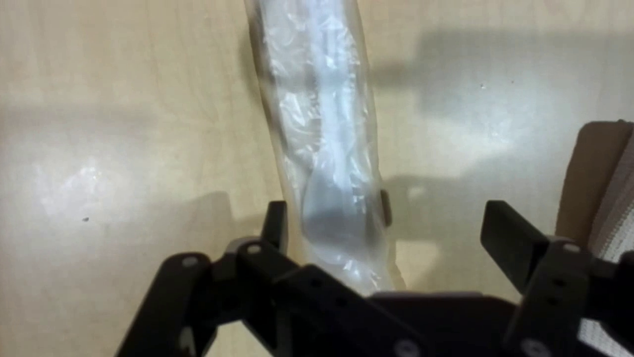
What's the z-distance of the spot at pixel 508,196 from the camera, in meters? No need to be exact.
Estimated at 0.22 m.
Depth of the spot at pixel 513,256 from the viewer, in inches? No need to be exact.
It's 5 in away.
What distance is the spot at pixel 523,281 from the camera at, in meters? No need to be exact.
Its depth is about 0.13 m.
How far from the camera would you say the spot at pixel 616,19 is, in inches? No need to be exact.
About 8 in from the camera.
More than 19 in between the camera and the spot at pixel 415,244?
no
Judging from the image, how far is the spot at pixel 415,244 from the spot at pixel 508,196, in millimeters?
They're about 62 mm apart.
